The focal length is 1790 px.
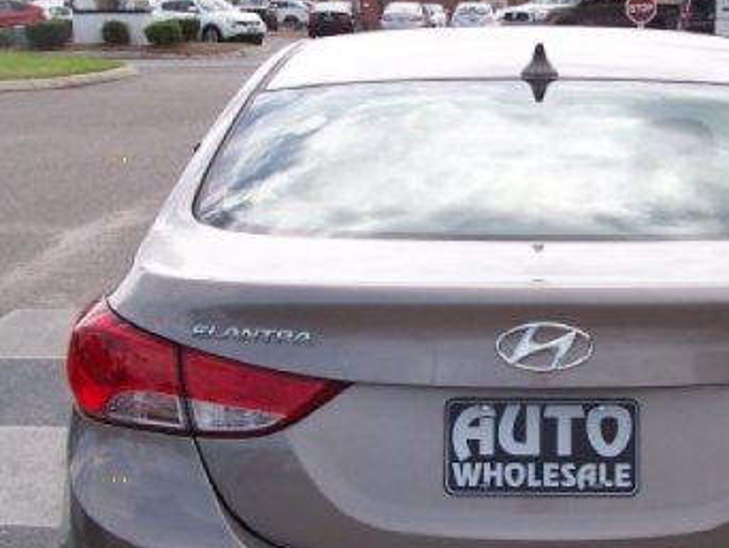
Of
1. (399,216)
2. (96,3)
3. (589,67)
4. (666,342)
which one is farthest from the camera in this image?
(96,3)

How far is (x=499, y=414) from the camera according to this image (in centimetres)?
320

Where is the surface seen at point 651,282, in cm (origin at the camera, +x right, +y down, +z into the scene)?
(53, 1, 329)

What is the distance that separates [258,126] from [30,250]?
7324 mm

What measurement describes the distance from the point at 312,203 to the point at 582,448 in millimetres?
972

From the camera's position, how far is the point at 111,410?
11.4ft

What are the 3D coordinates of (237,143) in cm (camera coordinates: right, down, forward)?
(-30, -30, 428)

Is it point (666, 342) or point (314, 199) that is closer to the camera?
point (666, 342)

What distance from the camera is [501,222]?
370 centimetres

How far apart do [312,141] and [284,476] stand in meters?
1.14

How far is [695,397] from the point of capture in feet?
10.5

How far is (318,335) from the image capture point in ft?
10.7

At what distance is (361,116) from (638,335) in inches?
50.3

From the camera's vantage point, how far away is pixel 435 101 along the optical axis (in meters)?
4.29

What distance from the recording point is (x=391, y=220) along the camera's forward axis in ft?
12.3

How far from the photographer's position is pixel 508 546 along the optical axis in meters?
3.17

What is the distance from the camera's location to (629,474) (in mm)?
3183

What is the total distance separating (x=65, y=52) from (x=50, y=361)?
40.0 metres

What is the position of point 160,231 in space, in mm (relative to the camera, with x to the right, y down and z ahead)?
(-434, -90, 3907)

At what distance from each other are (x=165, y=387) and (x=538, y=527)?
0.75 m

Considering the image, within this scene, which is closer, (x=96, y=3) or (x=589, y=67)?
(x=589, y=67)

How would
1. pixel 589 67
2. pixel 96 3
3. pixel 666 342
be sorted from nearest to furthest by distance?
pixel 666 342 → pixel 589 67 → pixel 96 3
